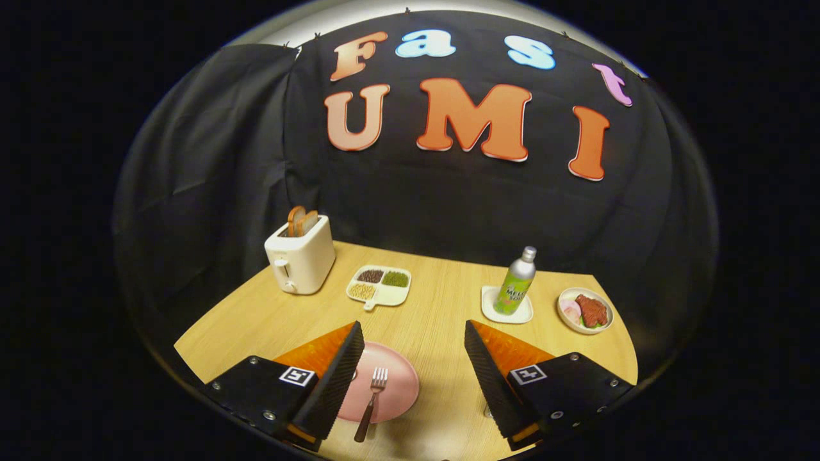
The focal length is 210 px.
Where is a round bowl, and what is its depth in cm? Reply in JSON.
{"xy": [585, 310], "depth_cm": 39.6}
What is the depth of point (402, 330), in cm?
41.6
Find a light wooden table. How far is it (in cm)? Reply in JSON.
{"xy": [435, 320], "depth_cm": 44.8}
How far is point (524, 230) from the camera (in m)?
0.649
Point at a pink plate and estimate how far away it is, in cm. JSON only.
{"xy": [397, 378], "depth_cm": 28.9}
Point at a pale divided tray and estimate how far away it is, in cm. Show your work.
Pixel: (379, 287)
Endpoints: (347, 287), (409, 287)
Size in pixels = 409 - 347 = 62 px
Actual size ≈ 16.3 cm
Distance from the camera = focal length · actual size / size in pixels = 210 · 16.3 / 62 = 55.2 cm
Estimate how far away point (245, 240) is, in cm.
73.4
